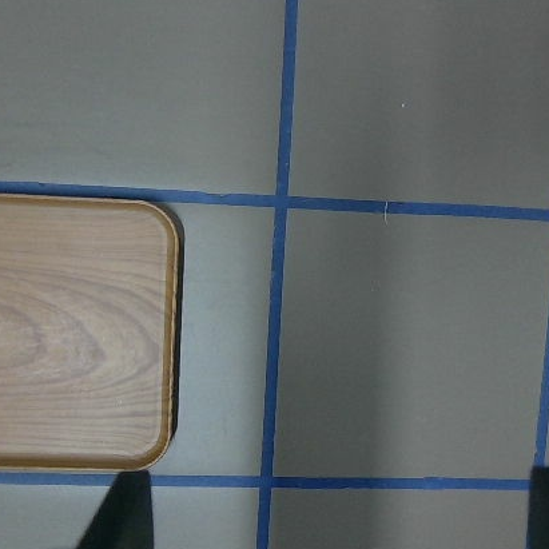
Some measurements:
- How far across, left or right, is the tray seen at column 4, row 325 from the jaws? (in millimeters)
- The horizontal offset in the image from the tool tip to the tray is 242 mm to the left.
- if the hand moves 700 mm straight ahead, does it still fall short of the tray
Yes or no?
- no
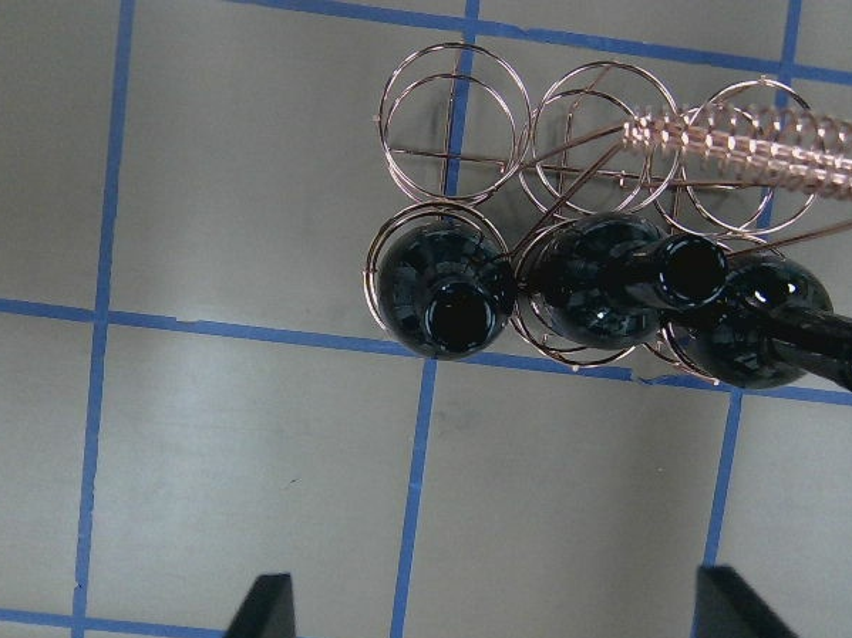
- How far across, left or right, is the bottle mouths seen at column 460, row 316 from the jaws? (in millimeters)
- The horizontal offset in the image from the tool tip to the bottle mouths seen at column 460, row 316 is 6 mm to the left.
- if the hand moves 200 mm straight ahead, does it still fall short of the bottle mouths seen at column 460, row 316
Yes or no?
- no
